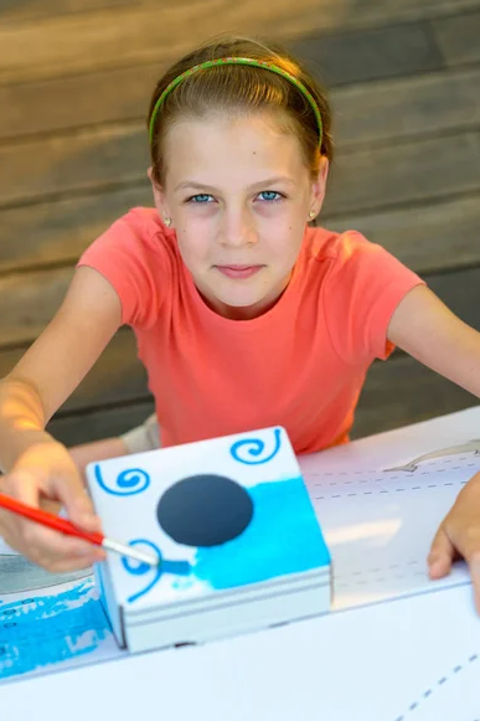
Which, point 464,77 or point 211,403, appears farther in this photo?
point 464,77

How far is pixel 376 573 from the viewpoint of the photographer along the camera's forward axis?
0.81 m

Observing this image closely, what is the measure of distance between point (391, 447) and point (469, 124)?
1.13m

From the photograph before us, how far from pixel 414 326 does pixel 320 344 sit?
148 millimetres

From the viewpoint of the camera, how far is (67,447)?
166cm

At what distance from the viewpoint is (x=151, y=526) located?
0.71m

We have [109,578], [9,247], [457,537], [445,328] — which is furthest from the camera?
[9,247]

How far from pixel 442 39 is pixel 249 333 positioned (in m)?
1.24

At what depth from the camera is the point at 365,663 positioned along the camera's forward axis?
0.74 m

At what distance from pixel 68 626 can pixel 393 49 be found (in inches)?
66.6

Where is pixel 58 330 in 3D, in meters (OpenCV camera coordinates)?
(-0.21, -0.03, 1.10)

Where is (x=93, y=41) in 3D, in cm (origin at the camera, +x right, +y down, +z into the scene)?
(-33, -72, 214)

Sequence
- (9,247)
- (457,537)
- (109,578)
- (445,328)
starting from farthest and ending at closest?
(9,247)
(445,328)
(457,537)
(109,578)

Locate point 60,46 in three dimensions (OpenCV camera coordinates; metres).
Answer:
(-0.41, -0.71, 2.13)

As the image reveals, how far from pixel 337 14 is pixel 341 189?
51 centimetres

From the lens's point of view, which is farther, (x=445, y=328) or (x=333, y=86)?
(x=333, y=86)

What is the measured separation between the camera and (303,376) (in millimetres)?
1254

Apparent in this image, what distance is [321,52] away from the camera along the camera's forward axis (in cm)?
211

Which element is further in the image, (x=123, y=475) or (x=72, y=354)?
(x=72, y=354)

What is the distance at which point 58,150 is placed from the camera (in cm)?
199

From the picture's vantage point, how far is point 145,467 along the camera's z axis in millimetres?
746

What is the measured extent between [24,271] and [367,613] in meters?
1.26

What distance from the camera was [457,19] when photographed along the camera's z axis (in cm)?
216
